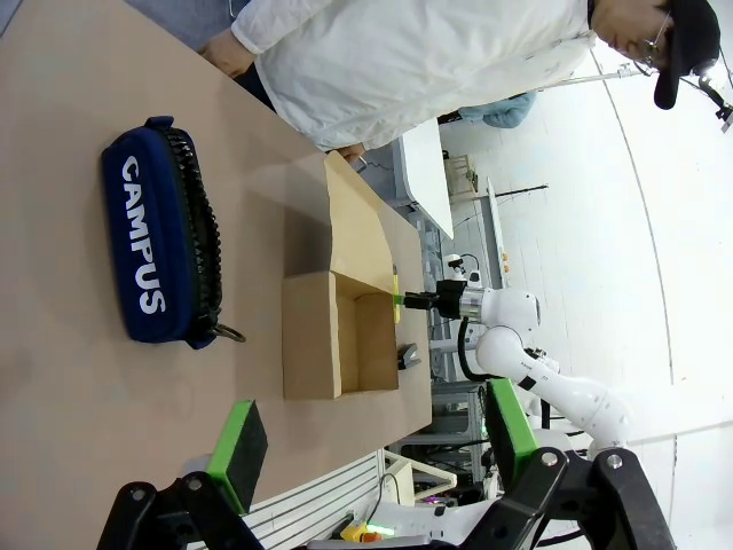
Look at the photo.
Need depth of the spot at [155, 241] from the camera. I need it in centimeters.
=> 33.5 centimeters
Need depth of the spot at [218, 372] from the camera. I need it in centimeters.
=> 46.9 centimeters
Need depth of the spot at [373, 93] from the camera. I need it in centimeters.
=> 68.9 centimeters
Need depth of the spot at [315, 447] from the camera. I need it in centimeters.
=> 63.1 centimeters
Need depth of the spot at [659, 112] from the camera. I need it in centimeters.
=> 358.1 centimeters
Need depth of the spot at [719, 224] from the camera. I need it in centimeters.
=> 313.8 centimeters
Where along the depth axis is the spot at [132, 313], counting from the camera? I need it in centimeters.
=> 35.5 centimeters
